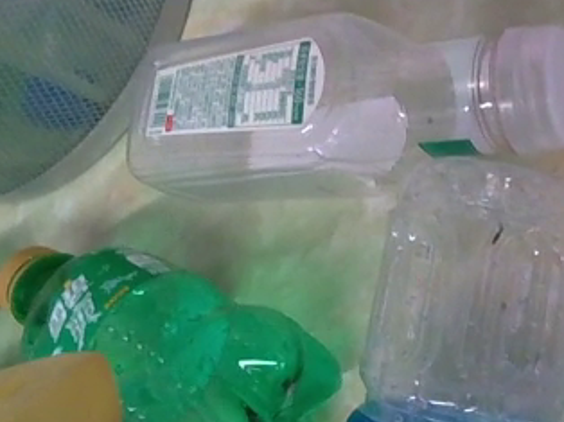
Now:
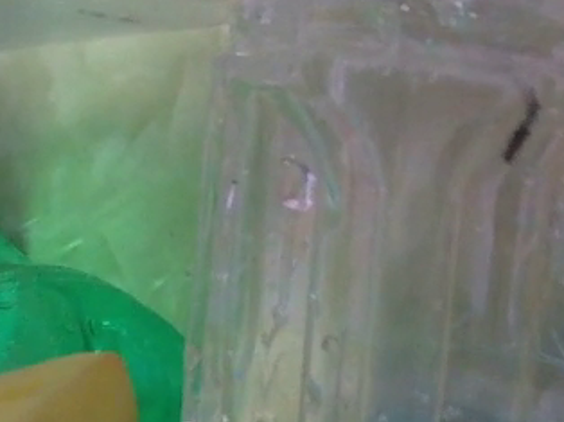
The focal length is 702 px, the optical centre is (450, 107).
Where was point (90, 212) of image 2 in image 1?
[275, 294]
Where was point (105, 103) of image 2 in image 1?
[292, 233]
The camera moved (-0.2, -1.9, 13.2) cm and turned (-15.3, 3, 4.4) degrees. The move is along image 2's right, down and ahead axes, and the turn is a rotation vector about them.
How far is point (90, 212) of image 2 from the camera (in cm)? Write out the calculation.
Match in image 1: (275, 294)
Lens distortion: small
Corrected for the turn = (275, 294) rotated by (15.3, -3, -4.4) degrees = (250, 117)
Shift in x = 250 − 90 = 160 px
Pixels from centre = 250 − 450 = -200 px
Depth = (focal length × move right − pixels from centre × move ahead) / shift = (702 × (-0.2) − (-200) × 13.2) / 160 = (-140.4 − (-2640)) / 160 = 2499.6 / 160 = 15.6 cm
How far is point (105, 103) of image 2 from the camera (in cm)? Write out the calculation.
Match in image 1: (292, 233)
Lens distortion: small
Corrected for the turn = (292, 233) rotated by (15.3, -3, -4.4) degrees = (258, 58)
Shift in x = 258 − 105 = 153 px
Pixels from centre = 258 − 450 = -192 px
Depth = (focal length × move right − pixels from centre × move ahead) / shift = (702 × (-0.2) − (-192) × 13.2) / 153 = (-140.4 − (-2534.4)) / 153 = 2394 / 153 = 15.6 cm
